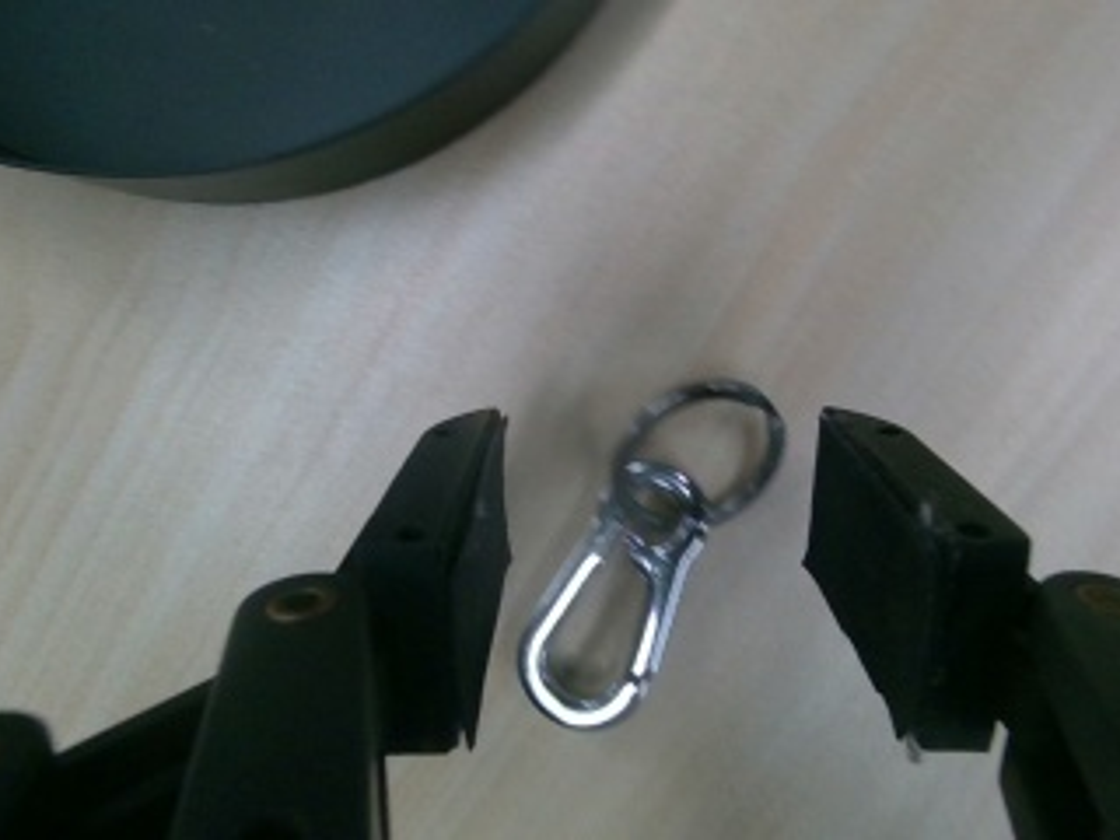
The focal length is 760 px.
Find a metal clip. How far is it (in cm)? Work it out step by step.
Location: (656, 516)
Edge pixels: (551, 714), (740, 383)
Span in pixels = √((740 − 551)² + (714 − 383)²) = 381 px
True span ≈ 6.8 cm
Depth = focal length × true span ÷ span in pixels = 760 × 6.8 ÷ 381 = 13.6 cm
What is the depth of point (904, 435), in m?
0.092
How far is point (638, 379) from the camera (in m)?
0.130
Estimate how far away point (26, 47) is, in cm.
11.7
